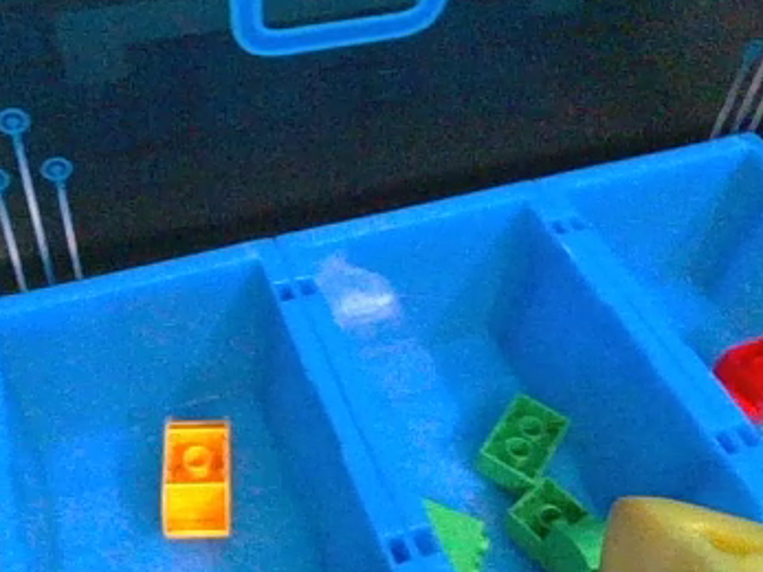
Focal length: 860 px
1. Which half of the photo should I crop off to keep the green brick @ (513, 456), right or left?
Left
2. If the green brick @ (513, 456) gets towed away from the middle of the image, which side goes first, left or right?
Right
